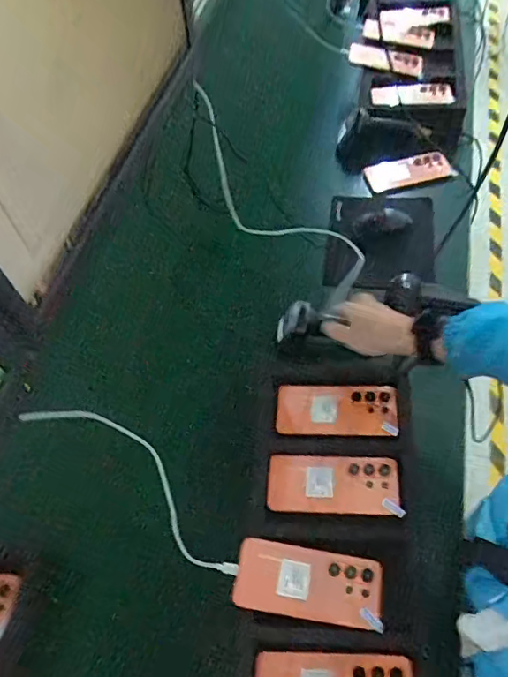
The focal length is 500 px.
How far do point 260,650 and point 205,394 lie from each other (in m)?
0.335

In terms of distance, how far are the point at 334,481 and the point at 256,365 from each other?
21.5 cm

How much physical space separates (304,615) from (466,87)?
1.180 metres

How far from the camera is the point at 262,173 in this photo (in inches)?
42.98

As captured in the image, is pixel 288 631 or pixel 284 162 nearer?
pixel 288 631

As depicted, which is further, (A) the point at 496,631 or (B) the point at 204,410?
(B) the point at 204,410

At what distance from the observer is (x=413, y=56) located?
1.201 m

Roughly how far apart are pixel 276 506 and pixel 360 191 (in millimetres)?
675

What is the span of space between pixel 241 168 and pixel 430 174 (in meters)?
0.391

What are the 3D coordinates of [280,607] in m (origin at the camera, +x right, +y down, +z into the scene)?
(0.030, 0.313, 0.558)

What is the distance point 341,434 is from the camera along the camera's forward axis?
689 millimetres

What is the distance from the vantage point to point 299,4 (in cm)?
110.4

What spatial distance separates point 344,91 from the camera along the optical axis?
113.8 cm

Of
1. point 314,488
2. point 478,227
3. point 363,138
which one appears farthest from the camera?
point 478,227

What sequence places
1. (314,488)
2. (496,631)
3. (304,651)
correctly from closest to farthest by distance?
(496,631) → (304,651) → (314,488)

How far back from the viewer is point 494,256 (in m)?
1.778

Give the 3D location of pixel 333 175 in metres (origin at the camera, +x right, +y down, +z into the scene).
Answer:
(0.168, -0.341, 1.070)

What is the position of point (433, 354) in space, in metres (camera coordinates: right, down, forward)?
(0.195, 0.018, 0.535)

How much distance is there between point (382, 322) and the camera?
0.610 m

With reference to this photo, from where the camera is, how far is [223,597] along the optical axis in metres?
0.578

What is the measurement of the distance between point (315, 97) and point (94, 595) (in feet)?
3.485

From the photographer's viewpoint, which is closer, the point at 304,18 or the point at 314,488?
the point at 314,488

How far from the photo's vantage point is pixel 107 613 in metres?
0.584
